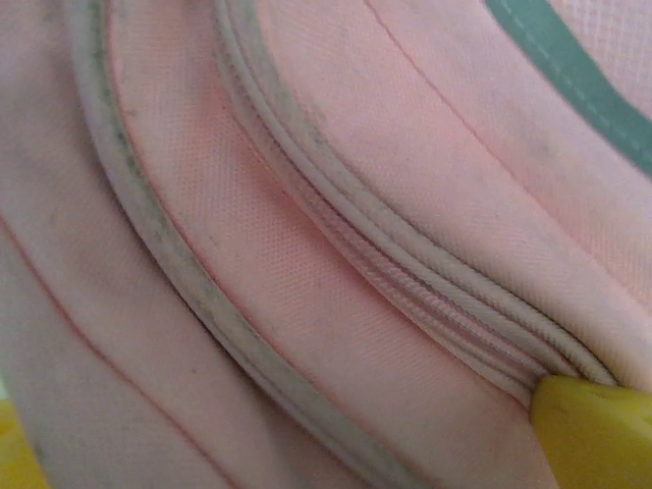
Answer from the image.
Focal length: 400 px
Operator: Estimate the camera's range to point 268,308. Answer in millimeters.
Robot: 85
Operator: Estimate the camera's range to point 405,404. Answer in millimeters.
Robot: 87
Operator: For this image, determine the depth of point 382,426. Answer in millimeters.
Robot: 86
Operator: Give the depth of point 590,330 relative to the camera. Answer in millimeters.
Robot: 82
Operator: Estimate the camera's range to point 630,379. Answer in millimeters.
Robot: 82
